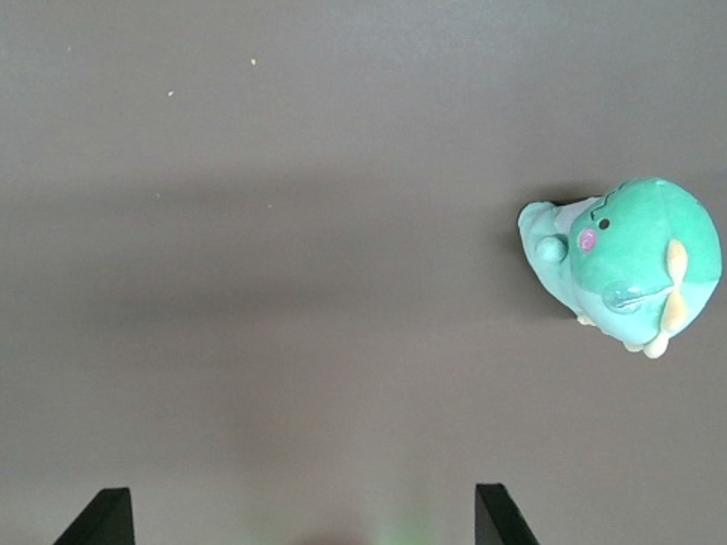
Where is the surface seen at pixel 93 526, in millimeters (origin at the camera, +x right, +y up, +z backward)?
(-59, -56, -124)

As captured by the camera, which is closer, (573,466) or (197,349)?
(197,349)

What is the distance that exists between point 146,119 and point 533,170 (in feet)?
1.218

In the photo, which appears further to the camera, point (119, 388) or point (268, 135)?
point (119, 388)

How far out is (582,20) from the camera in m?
0.524

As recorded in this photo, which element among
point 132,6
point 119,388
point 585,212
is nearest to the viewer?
point 585,212

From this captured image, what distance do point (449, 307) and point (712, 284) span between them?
0.247m

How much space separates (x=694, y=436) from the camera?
2.151 ft

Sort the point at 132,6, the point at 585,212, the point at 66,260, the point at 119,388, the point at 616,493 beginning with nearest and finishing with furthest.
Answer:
the point at 585,212 → the point at 132,6 → the point at 66,260 → the point at 119,388 → the point at 616,493

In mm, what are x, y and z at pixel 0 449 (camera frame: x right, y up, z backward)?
(-421, -206, -650)

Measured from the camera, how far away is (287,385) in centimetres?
63.0

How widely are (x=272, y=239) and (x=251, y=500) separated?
320 millimetres

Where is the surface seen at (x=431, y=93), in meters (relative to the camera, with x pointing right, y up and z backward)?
(0.063, 0.164, -0.541)

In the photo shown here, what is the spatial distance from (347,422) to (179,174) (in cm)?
31.9

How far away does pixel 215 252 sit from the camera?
22.97 inches

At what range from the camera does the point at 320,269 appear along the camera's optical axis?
591 mm

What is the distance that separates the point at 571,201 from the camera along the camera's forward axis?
57.3cm

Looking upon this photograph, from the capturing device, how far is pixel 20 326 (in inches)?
23.81

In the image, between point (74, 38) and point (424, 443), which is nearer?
point (74, 38)

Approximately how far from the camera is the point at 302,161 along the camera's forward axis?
55.8cm

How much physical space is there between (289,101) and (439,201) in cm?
17.2

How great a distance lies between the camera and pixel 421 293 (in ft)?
1.969

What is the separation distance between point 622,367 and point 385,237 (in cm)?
29.4
